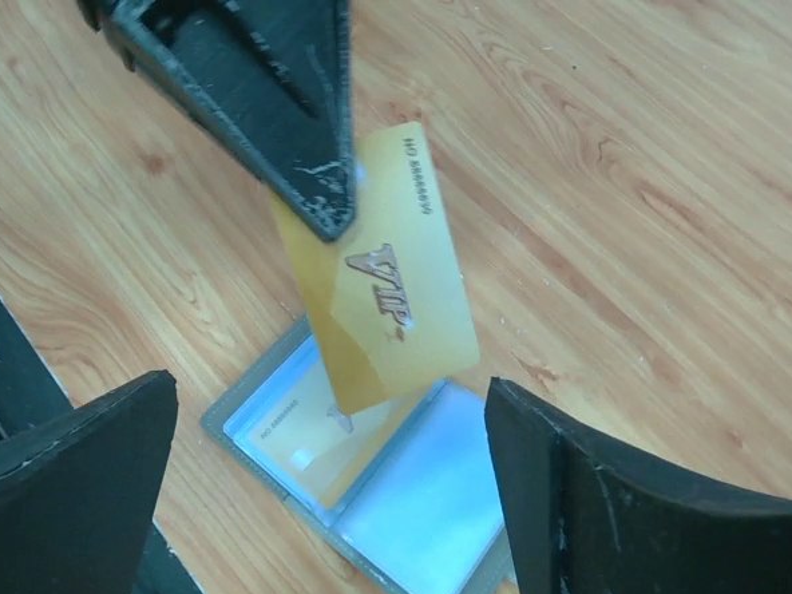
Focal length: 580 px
Query: As pictured, is the card holder at (379, 474) to the right or the left of the gripper fingers?
Result: Right.
Query: is the tan credit card at (379, 277) right of the gripper? Write 1 for yes and 0 for no.
Result: 1
Query: Would a robot that picked up the gold card at (320, 442) and carried it to the tan credit card at (379, 277) need to move it farther from the camera or closer to the camera?
Result: Closer.
Query: Using the tan credit card at (379, 277) as the origin, is the card holder at (379, 474) up or down along the image's vertical axis?
Result: Down.
Query: The gold card at (320, 442) is the goal: which vertical direction on screen gets the tan credit card at (379, 277) there?
Result: Down.
